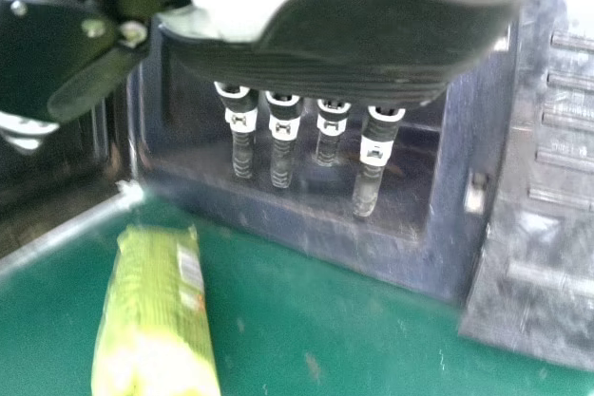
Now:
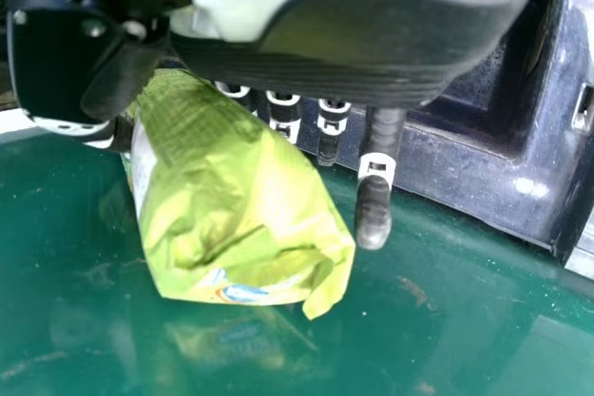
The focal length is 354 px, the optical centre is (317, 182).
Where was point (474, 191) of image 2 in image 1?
[390, 266]
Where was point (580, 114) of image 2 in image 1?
[470, 199]
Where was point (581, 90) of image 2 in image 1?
[468, 178]
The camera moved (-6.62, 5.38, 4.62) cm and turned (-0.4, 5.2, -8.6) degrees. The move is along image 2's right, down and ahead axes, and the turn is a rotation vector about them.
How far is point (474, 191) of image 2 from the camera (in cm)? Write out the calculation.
Same point in image 1: (390, 266)
Lens distortion: too large to triangulate
Depth by eye ≈ 18.2 cm
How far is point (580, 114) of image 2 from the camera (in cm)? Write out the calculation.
Same point in image 1: (470, 199)
Lens distortion: too large to triangulate
Depth by eye ≈ 14.8 cm
